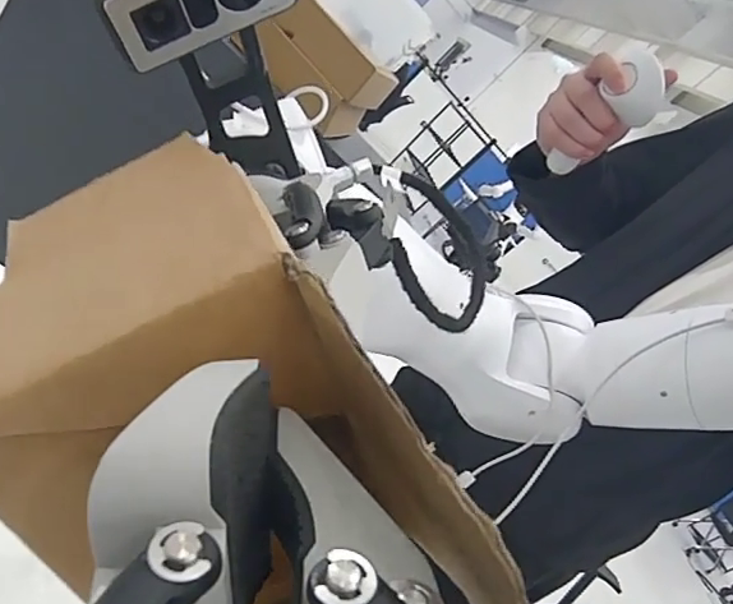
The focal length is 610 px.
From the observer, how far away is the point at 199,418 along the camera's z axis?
3.73 inches

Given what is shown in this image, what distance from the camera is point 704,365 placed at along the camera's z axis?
0.43 m

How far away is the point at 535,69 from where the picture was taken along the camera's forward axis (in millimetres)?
6619

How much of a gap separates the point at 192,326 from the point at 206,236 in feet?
0.08

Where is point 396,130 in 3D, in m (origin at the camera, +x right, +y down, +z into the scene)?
(0.269, -1.635, 6.420)

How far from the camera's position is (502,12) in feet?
23.78

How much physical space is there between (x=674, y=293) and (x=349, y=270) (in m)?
0.63

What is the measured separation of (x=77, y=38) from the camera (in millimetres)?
961

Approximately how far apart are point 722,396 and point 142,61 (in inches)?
15.69

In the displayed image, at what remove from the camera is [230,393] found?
10.3 centimetres

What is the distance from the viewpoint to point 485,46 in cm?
696.8

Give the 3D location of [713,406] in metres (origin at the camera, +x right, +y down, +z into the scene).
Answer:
(0.229, 0.070, 0.430)

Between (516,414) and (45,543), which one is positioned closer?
(45,543)

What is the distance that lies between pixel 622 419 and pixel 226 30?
1.253ft

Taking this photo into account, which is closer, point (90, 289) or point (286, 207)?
point (90, 289)

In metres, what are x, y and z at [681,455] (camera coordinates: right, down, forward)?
(0.312, 0.152, 0.634)

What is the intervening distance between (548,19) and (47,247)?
25.552ft

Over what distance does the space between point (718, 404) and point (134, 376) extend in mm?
421

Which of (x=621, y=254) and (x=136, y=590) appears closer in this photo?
(x=136, y=590)

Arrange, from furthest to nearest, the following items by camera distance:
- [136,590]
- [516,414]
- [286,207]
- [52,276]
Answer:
1. [516,414]
2. [286,207]
3. [52,276]
4. [136,590]

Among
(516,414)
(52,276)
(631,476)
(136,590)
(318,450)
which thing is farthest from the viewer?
(631,476)

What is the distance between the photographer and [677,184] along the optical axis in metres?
0.82

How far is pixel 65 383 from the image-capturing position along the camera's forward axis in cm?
11.3
